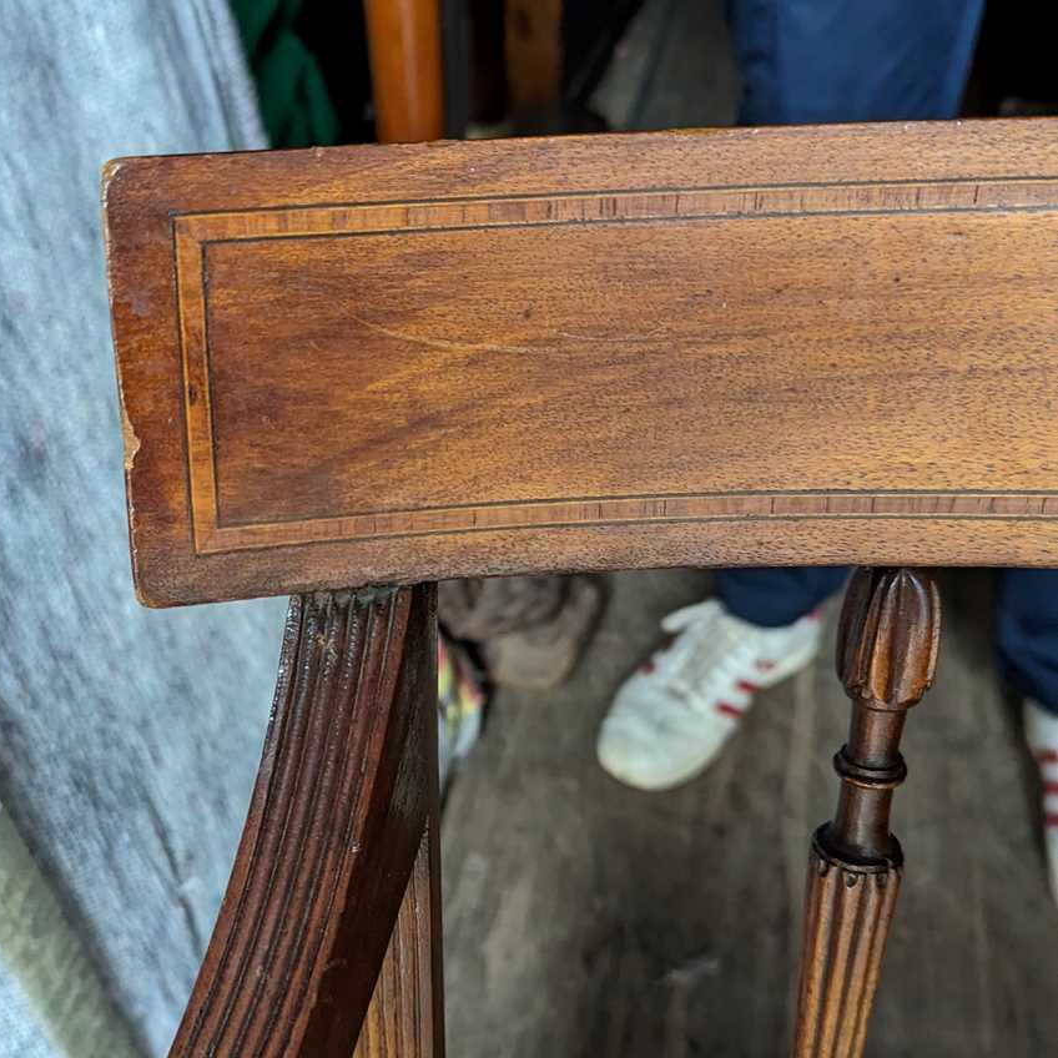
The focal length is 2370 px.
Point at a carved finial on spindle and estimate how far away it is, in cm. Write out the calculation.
Location: (888, 636)
Edge pixels: (881, 705), (896, 570)
Apparent span = √((896 − 881)² + (705 − 570)²) = 136 px
Physical span ≈ 3.1 cm
Depth = focal length × physical span ÷ apparent span = 2370 × 3.1 ÷ 136 = 54.0 cm
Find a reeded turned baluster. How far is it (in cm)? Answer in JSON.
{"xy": [841, 936], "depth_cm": 57.1}
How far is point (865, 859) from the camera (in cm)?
56.7
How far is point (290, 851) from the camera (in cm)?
53.3
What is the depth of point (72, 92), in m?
0.755
